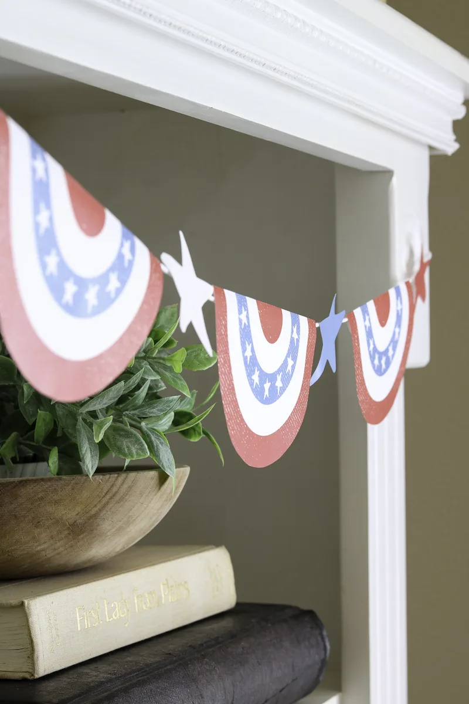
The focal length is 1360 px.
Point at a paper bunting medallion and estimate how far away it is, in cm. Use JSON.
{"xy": [262, 374], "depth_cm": 79.1}
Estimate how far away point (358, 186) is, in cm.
103.1
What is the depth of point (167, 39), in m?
0.74
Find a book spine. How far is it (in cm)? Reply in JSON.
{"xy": [127, 609], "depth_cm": 84.7}
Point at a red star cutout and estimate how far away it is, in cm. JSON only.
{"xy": [421, 279], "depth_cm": 103.9}
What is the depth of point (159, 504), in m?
0.87
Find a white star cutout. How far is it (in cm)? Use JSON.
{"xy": [189, 292], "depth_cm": 73.6}
